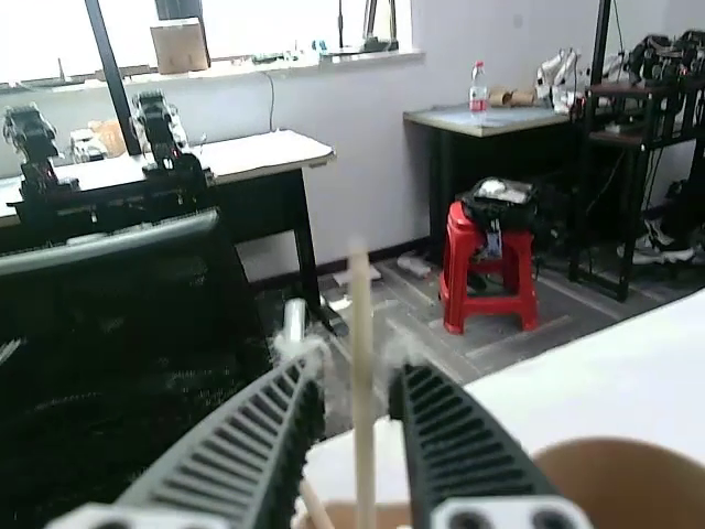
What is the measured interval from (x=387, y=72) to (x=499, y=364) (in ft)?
4.315

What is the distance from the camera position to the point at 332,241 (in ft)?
7.430

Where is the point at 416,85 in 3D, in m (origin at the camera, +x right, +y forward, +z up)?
(0.336, 2.228, 0.770)

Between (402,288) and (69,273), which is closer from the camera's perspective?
(69,273)

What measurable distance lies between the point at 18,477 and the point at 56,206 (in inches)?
28.06

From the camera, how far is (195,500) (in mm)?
80

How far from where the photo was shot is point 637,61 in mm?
1835

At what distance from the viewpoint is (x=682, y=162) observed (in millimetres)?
2218

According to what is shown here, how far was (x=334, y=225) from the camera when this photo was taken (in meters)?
2.246

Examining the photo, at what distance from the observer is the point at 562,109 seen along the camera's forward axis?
195.1 cm

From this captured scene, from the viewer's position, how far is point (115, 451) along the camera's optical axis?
0.576m

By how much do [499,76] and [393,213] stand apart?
82.2cm

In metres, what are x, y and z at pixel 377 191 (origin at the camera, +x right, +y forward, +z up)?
(0.165, 2.284, 0.310)

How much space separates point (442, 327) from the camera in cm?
170.7

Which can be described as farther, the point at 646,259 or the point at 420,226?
the point at 420,226

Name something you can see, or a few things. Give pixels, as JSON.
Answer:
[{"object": "upright wooden chopstick", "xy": [360, 310]}]

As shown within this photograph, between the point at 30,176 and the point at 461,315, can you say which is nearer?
the point at 30,176

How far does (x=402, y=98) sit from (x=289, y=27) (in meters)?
0.563
